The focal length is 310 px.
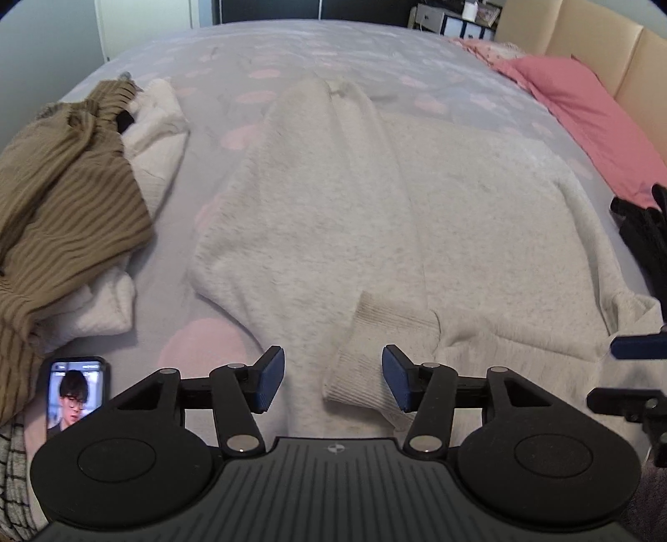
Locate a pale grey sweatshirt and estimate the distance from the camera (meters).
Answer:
(417, 216), 0.311 meters

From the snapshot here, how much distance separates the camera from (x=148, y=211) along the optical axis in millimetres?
261

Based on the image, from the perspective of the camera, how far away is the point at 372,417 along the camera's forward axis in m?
0.185

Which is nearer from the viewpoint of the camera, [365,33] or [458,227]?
[458,227]

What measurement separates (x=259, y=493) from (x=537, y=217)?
1.383ft

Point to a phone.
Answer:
[75,394]

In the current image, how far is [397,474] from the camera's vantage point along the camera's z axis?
52mm

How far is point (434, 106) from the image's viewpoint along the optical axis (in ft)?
1.675

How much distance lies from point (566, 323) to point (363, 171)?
0.273 m

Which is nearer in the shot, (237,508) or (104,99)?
(237,508)

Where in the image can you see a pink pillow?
(583, 120)

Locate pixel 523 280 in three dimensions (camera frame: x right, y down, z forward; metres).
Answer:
(0.191, 0.003, 0.278)

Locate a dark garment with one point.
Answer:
(646, 238)

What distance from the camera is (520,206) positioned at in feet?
1.139

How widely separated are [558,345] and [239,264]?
0.299m

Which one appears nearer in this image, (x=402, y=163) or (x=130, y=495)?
(x=130, y=495)

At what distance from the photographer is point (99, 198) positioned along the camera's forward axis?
8.88 inches

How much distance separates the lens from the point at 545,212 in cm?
35.1

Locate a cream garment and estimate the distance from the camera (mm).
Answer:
[153, 138], 315 mm

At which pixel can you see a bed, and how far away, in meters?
(333, 54), 0.683 meters

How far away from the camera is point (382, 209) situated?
11.65 inches

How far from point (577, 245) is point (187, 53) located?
3.523 feet

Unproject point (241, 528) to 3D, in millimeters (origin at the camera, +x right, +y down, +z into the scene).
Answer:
(-16, 41, 37)
